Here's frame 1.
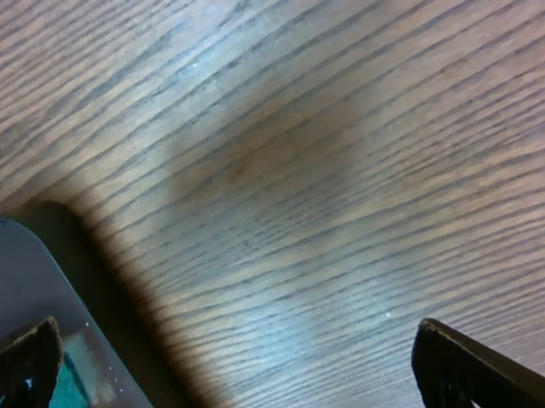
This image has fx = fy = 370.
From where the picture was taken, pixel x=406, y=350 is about 9 inches away.
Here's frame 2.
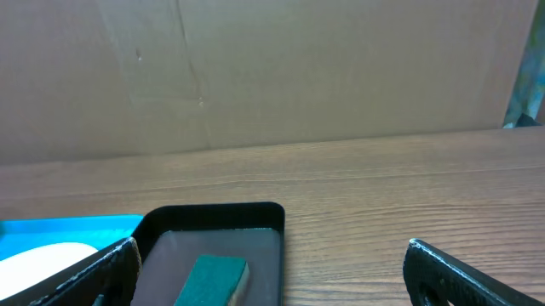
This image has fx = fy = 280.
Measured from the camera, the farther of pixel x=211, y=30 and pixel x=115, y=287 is pixel x=211, y=30.
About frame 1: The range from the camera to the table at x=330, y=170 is 7 inches.
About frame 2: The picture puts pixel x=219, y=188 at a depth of 19 inches.
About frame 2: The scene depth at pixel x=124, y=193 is 20 inches.
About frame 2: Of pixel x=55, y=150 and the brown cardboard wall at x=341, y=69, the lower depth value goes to the brown cardboard wall at x=341, y=69.
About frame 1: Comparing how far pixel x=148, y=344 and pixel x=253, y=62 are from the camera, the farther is pixel x=148, y=344.
